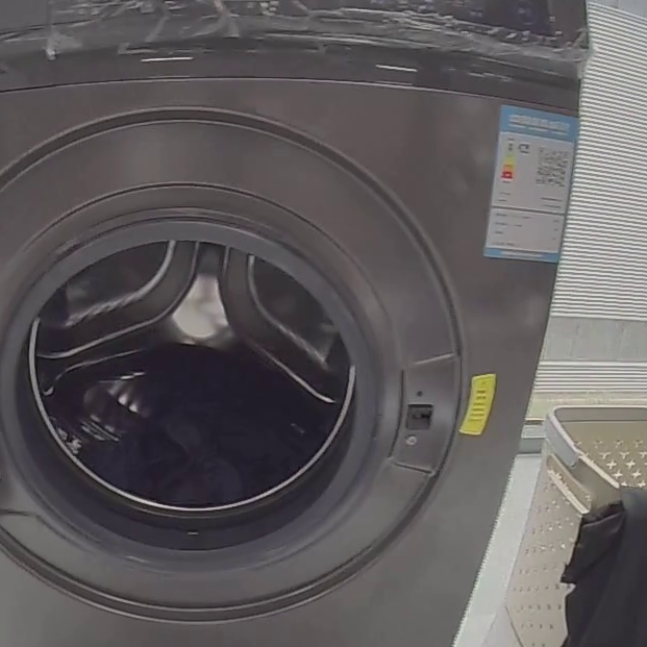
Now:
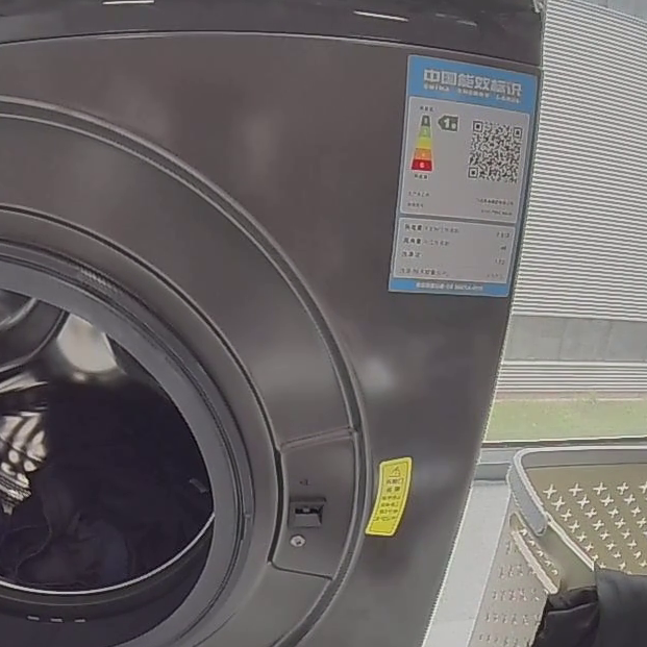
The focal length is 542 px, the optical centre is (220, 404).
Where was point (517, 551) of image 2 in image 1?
[553, 487]
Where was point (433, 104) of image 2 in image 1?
[515, 136]
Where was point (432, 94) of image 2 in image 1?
[515, 130]
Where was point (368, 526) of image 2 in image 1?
[462, 427]
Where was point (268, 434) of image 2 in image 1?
[396, 356]
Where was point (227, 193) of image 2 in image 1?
[386, 188]
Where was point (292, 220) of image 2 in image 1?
[425, 208]
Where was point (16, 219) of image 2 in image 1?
[237, 198]
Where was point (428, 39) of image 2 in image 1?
[513, 94]
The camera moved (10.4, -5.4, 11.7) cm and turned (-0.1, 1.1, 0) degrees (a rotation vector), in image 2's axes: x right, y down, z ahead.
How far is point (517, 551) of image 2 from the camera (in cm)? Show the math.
In image 1: (553, 487)
Lens distortion: too large to triangulate
Depth by eye ≈ 54.4 cm
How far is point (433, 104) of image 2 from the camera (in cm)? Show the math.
In image 1: (515, 136)
Lens distortion: too large to triangulate
Depth by eye ≈ 21.3 cm
